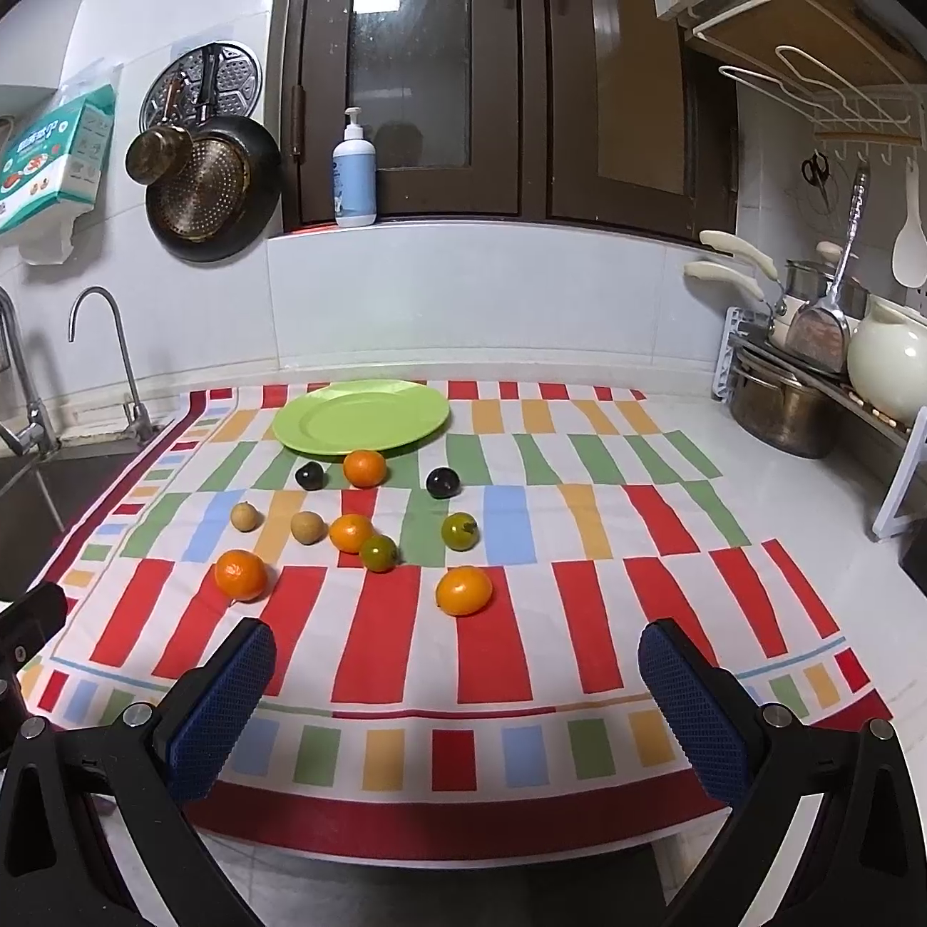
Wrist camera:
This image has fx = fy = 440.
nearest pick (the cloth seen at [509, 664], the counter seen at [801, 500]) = cloth
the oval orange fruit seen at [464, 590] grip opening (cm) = 3.9
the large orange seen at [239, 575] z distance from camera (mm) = 278
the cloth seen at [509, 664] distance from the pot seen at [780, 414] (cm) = 52.9
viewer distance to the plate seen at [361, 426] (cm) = 52.5
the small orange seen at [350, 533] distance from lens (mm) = 329
